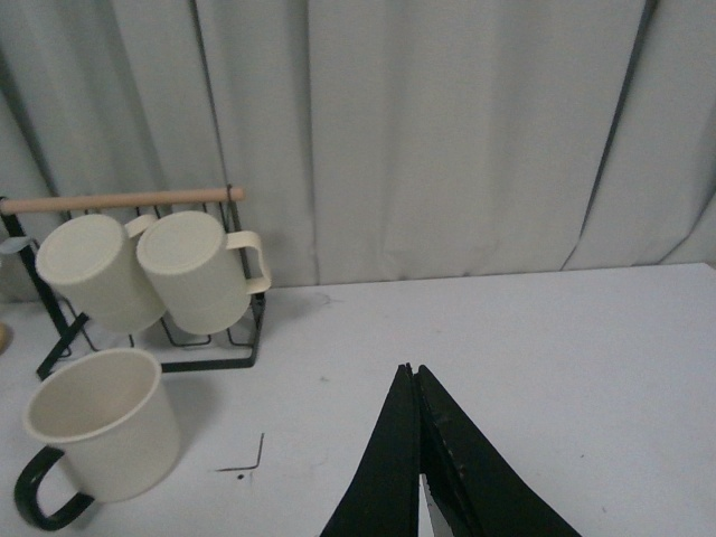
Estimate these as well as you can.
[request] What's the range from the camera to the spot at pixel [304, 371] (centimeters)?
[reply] 47.2 cm.
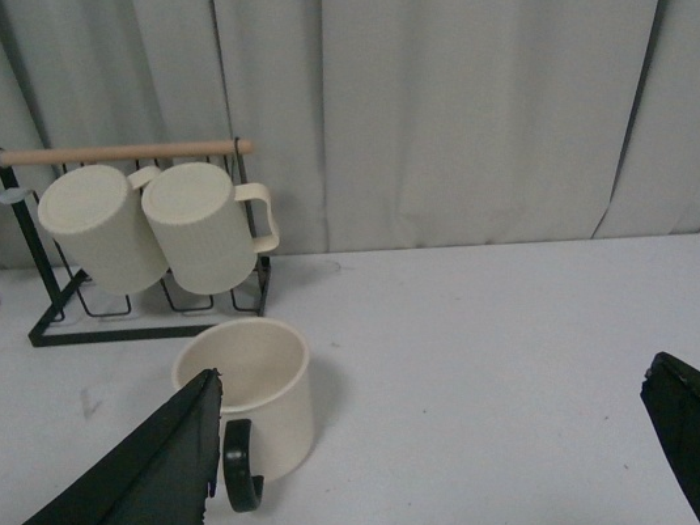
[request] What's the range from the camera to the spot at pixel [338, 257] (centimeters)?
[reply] 64.4 cm.
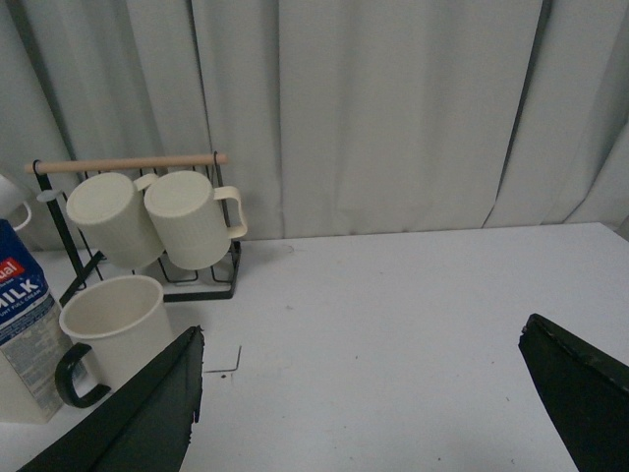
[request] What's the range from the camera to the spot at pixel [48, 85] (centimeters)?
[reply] 50.1 cm.
